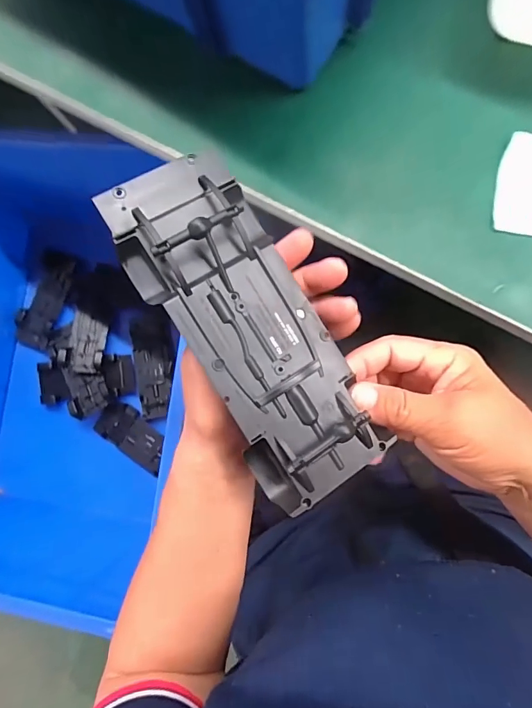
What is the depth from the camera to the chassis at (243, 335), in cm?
21.8
